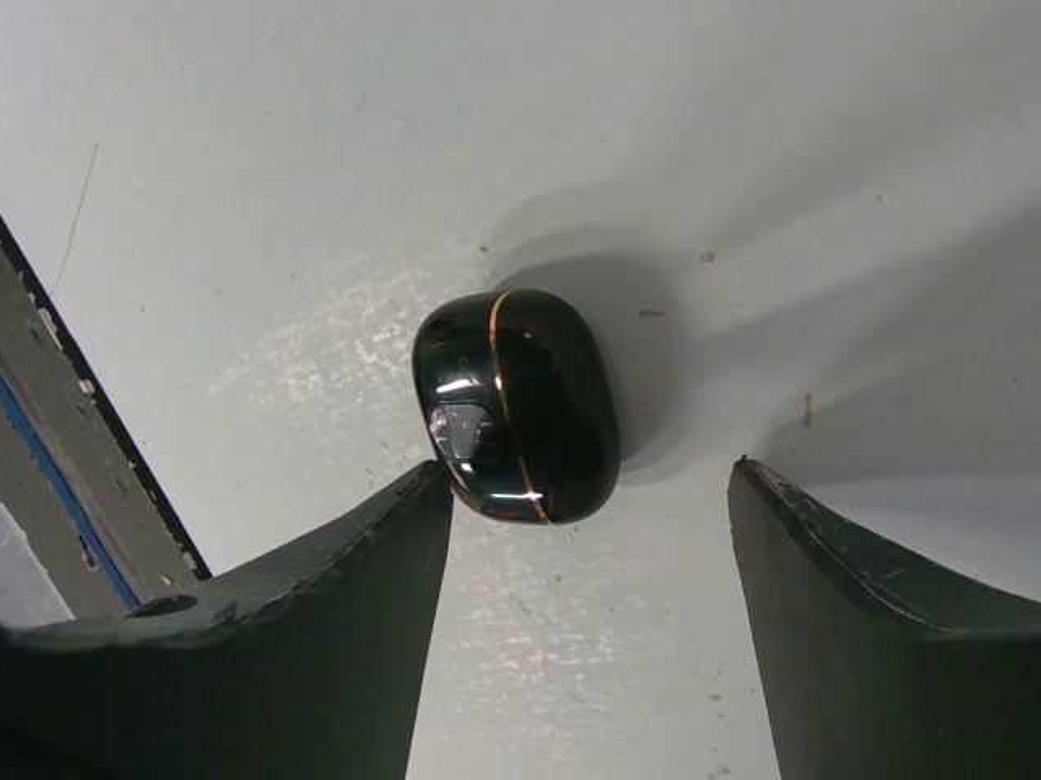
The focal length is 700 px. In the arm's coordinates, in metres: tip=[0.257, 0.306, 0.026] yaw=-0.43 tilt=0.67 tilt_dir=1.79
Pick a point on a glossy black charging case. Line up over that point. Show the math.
Glossy black charging case: pixel (513, 390)
Going straight down, the gripper lands at: (590, 473)
Error right in the picture ≈ -0.012 m
Error up in the picture ≈ 0.020 m
Picture right, in the arm's axes = (cos(yaw), sin(yaw)) = (cos(-0.43), sin(-0.43)) = (0.909, -0.417)
Picture up, in the arm's axes = (-sin(yaw), cos(yaw)) = (0.417, 0.909)
Move = error right × picture right + error up × picture up = -0.012 × (0.909, -0.417) + 0.020 × (0.417, 0.909) = (-0.003, 0.023) m
Target = tip + move = (0.257, 0.306) + (-0.003, 0.023) = (0.254, 0.329) m
Distance to move = √((-0.003)² + 0.023²) = 0.023 m
Lined up to begin with (within 0.02 m)? 0.023 ≥ 0.02, so no
